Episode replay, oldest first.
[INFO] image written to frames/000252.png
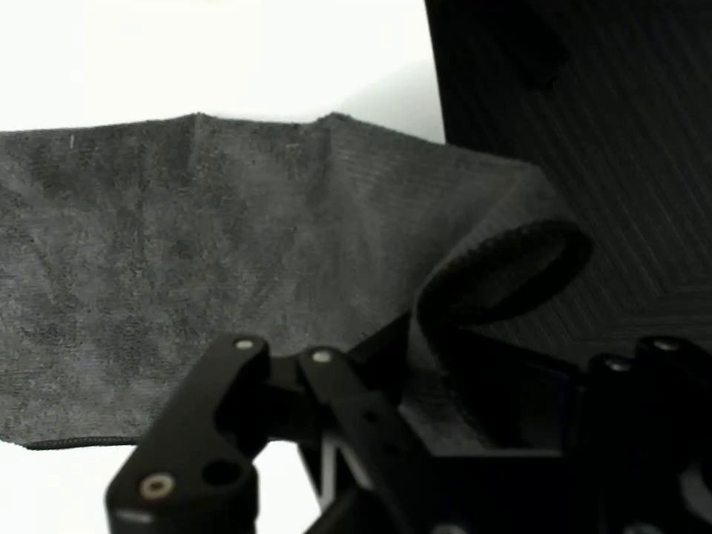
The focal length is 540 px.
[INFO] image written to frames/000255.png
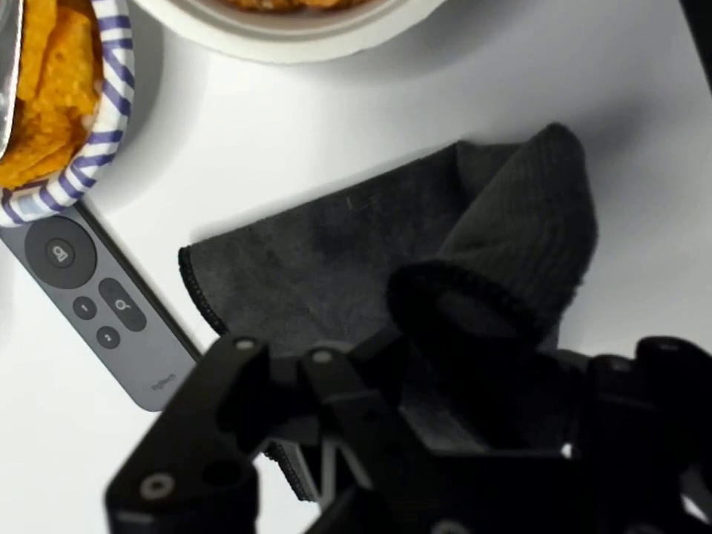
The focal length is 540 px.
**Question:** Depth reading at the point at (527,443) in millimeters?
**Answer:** 93 mm

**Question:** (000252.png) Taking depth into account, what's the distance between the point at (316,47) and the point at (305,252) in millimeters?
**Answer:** 88 mm

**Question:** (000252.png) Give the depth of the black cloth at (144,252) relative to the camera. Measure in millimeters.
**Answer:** 254 mm

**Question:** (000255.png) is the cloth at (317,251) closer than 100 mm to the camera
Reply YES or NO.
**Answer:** NO

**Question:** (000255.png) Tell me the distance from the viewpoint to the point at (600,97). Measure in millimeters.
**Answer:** 242 mm

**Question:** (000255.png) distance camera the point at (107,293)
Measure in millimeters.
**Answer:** 275 mm

